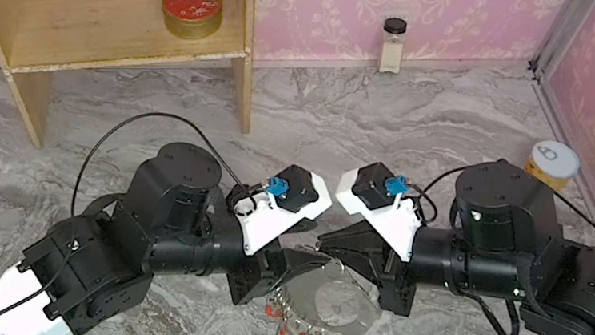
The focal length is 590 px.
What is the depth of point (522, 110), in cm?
116.3
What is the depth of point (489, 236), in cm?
48.3
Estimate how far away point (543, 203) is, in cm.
46.0
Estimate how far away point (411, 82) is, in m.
1.212
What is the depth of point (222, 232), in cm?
54.7
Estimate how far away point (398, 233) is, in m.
0.562
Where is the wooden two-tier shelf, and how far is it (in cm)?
(38, 31), 99.0 cm
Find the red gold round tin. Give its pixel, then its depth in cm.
(191, 12), 96.5 cm
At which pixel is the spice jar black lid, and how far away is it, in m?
(393, 28), 1.173 m
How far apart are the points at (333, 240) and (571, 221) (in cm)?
60.8
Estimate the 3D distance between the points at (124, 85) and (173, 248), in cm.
73.2
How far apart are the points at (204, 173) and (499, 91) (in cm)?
90.4
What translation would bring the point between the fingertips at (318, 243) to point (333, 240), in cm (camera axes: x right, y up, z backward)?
1.3, 0.6, 1.6
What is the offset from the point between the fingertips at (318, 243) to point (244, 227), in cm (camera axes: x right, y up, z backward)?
-8.0, 2.8, 6.6
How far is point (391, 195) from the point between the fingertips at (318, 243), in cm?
13.0
